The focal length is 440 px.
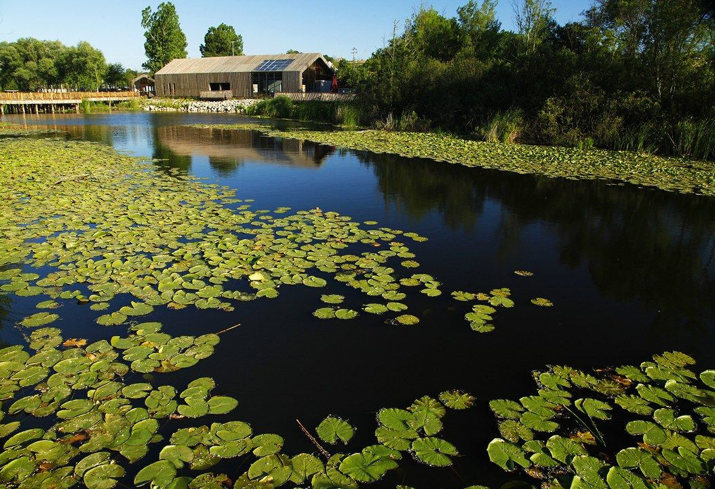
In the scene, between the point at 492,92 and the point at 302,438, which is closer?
the point at 302,438

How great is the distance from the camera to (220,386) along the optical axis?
2613 mm

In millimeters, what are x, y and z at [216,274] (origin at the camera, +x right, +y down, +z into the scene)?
(-1305, 272, 4066)

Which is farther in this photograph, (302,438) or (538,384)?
(538,384)

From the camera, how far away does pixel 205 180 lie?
8250 millimetres

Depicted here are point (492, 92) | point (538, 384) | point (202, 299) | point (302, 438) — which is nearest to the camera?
point (302, 438)

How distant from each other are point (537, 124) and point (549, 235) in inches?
380

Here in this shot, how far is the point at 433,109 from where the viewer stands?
57.3 ft

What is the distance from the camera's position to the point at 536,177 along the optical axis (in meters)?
9.33

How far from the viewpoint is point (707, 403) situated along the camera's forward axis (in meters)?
2.56

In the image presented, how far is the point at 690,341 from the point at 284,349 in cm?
303

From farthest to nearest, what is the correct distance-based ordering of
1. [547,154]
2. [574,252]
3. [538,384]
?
[547,154] → [574,252] → [538,384]

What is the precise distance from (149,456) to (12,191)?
6.70 meters

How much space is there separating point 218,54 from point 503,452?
239ft

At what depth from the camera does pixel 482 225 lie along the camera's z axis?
6.16 meters

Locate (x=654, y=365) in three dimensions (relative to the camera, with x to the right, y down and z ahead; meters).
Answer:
(1.99, 0.81, 2.96)

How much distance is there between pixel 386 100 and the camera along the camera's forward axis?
62.0ft

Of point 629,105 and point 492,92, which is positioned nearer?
point 629,105

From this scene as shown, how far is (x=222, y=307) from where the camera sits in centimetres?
352

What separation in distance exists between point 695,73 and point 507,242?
10802 mm

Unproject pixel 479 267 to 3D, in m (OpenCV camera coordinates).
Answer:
(1.27, 0.24, 4.59)

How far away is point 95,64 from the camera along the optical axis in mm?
46812

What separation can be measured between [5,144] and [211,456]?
1418 cm
